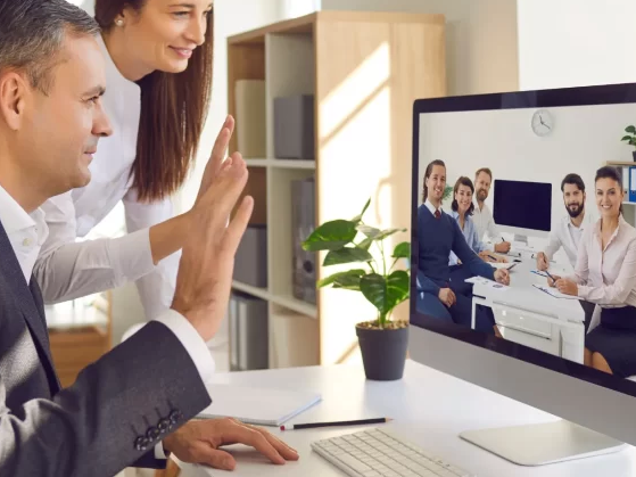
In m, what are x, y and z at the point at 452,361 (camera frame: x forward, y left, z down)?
(1.65, -0.22, 0.20)

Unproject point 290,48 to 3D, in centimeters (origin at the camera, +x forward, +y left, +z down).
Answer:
(299, 8, -57)

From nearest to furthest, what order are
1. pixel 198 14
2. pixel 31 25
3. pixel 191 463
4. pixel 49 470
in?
pixel 49 470, pixel 31 25, pixel 191 463, pixel 198 14

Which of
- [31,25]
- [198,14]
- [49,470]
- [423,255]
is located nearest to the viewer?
[49,470]

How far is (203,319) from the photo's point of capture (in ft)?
3.38

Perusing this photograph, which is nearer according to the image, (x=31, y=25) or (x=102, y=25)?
(x=31, y=25)

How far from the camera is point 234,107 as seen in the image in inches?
126

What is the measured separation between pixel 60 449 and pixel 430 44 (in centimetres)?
203

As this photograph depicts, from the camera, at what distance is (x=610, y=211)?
1308 mm

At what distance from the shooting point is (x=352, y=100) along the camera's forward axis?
8.79ft

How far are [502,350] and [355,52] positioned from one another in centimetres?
134

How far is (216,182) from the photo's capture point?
46.4 inches

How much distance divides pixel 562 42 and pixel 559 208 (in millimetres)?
1201

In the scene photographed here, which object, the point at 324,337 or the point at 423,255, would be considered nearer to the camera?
the point at 423,255

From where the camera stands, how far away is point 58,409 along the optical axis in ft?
3.10

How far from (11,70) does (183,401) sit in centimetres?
43

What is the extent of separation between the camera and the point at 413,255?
1.75 m

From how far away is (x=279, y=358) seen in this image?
9.77ft

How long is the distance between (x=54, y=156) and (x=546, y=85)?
159 cm

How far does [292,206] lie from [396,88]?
0.49 m

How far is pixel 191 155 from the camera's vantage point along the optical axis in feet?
7.33

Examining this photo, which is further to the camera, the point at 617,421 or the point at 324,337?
the point at 324,337

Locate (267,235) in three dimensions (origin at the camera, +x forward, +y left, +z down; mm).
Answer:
(3046, 153, -10)
